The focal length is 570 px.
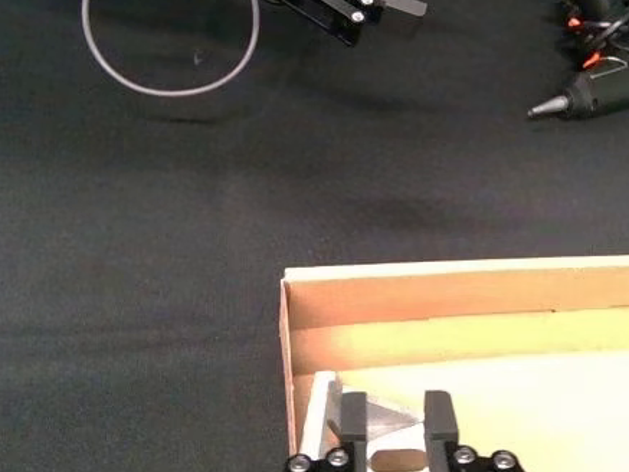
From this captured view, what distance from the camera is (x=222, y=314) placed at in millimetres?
253

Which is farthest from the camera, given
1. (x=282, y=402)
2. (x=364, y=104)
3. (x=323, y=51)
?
(x=323, y=51)

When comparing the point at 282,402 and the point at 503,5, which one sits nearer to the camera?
the point at 282,402

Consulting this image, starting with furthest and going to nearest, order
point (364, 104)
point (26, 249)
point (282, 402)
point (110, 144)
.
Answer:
point (364, 104)
point (110, 144)
point (26, 249)
point (282, 402)

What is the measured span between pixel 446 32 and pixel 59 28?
25.2cm

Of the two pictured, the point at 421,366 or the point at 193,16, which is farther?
the point at 193,16

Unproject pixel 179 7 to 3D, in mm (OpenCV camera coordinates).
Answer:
(-88, -150, 370)

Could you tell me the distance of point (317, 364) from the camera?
0.243 metres

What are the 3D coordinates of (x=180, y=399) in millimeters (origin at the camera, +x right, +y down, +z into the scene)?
(-52, 64, 230)

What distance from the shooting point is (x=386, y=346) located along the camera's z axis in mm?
251

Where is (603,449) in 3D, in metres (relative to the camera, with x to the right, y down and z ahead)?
(0.122, 0.091, 0.234)

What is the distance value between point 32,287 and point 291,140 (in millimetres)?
146

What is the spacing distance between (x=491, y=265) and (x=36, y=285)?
0.637 feet

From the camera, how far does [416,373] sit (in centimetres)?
24.5

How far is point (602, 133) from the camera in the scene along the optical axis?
1.140 feet

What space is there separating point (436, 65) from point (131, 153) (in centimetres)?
20.2

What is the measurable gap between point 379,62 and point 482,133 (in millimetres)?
83

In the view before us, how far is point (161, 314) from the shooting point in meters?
0.250

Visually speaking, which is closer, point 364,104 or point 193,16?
point 364,104

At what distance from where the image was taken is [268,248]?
0.274 m

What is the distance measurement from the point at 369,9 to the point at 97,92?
0.543 feet

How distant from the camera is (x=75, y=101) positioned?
12.40 inches

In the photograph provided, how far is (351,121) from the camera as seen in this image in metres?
0.329
